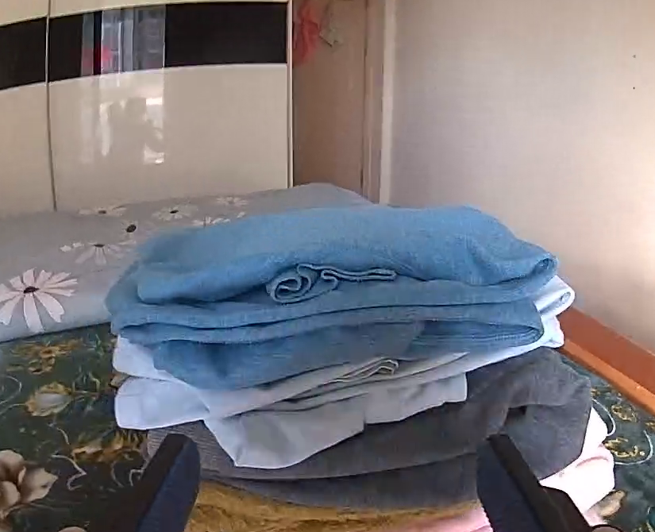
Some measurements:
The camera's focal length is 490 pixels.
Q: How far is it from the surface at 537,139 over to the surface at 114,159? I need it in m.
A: 1.92 m
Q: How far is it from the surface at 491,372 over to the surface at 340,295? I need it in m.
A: 0.09 m
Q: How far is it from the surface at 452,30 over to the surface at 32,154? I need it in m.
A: 2.40 m
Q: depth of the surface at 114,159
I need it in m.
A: 1.86 m
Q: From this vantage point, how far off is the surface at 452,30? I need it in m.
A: 2.68 m
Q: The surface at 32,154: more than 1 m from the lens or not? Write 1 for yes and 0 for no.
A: 1
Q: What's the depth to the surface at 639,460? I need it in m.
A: 0.41 m
